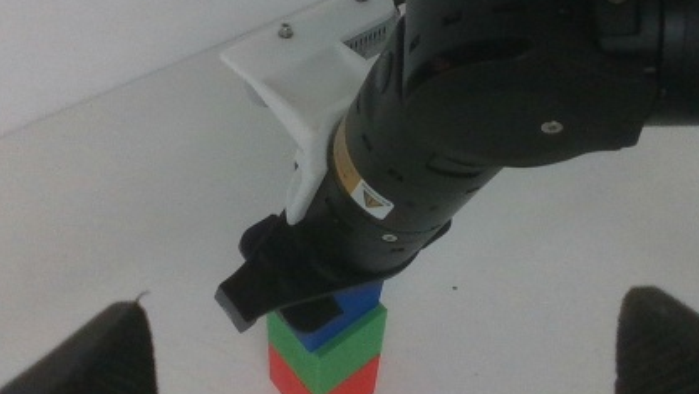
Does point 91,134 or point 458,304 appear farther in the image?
point 91,134

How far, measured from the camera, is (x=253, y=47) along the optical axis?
32.1 cm

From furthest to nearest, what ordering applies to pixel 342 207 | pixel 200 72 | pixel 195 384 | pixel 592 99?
pixel 200 72, pixel 195 384, pixel 342 207, pixel 592 99

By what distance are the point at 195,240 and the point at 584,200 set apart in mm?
311

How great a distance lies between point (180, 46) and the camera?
0.704 metres

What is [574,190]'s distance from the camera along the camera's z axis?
62.0 centimetres

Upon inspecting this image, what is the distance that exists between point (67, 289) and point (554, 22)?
18.17 inches

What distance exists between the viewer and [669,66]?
180 millimetres

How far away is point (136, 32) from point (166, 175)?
136 mm

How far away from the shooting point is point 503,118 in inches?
7.75

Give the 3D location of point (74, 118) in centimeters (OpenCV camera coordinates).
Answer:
(-23.8, -6.9, 66.4)

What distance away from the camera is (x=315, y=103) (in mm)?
300

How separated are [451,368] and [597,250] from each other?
0.156m

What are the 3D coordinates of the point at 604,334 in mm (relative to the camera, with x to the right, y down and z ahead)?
(180, 97, 537)

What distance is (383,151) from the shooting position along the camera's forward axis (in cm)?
25.2

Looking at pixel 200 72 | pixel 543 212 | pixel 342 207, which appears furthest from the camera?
pixel 200 72

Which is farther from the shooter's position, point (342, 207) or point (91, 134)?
point (91, 134)

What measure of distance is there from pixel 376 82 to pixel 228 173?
1.298 feet

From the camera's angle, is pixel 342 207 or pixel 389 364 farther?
pixel 389 364

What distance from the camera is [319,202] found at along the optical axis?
31.1cm

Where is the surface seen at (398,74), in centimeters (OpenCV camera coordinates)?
(1.4, -3.6, 22.0)

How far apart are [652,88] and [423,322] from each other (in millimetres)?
376

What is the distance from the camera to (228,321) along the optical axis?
53.8cm
